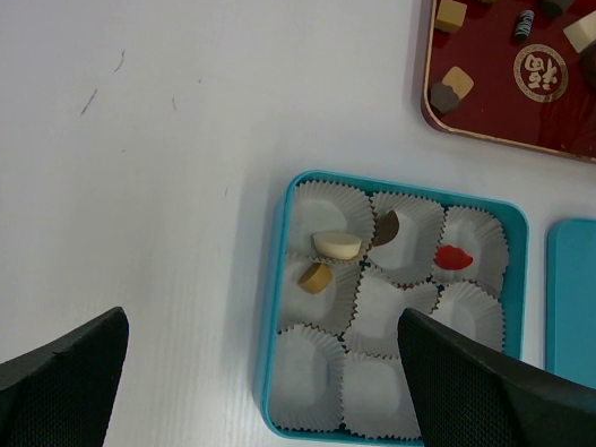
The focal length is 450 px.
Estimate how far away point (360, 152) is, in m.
0.369
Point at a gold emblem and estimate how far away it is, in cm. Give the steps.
Pixel: (538, 68)
Endpoints: (519, 52), (562, 94)
Size in the image = sqrt((562 - 519)**2 + (94 - 52)**2) = 60 px
True size ~ 5.5 cm
Depth = focal length * true size / size in the image = 450 * 5.5 / 60 = 41.2 cm
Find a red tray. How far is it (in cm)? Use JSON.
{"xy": [569, 119], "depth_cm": 39.9}
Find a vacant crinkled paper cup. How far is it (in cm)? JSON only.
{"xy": [305, 396], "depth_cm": 34.1}
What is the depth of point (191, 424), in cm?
33.3
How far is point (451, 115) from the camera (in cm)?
38.1
